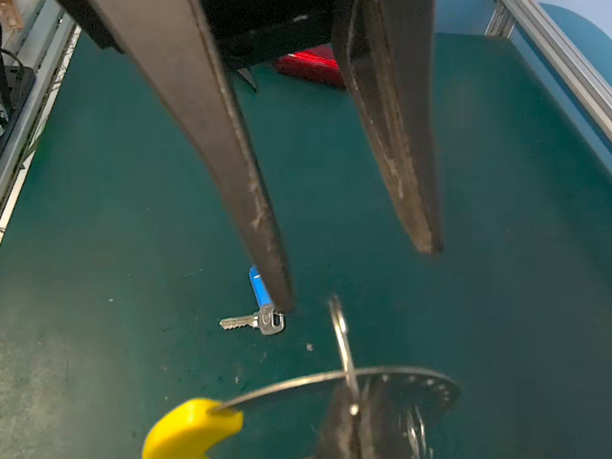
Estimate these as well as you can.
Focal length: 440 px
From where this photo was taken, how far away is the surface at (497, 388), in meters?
0.397
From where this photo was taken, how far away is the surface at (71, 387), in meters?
0.365
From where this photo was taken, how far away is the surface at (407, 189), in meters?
0.103
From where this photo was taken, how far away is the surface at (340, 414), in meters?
0.091
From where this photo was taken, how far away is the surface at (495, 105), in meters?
0.628
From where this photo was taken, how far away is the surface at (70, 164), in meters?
0.475
